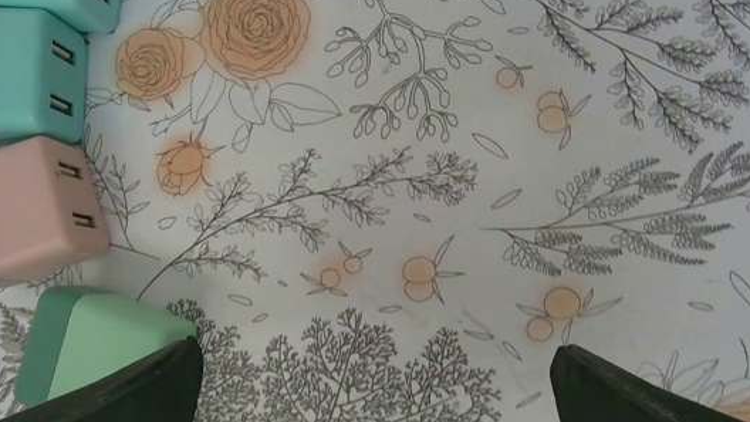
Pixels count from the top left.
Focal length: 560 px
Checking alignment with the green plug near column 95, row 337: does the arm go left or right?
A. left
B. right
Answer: A
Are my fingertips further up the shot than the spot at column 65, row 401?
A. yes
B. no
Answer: A
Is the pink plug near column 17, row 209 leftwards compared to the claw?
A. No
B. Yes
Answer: B
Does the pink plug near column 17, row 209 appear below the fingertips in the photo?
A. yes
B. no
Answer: B
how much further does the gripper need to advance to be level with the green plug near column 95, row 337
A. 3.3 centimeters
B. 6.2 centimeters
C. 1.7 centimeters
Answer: C
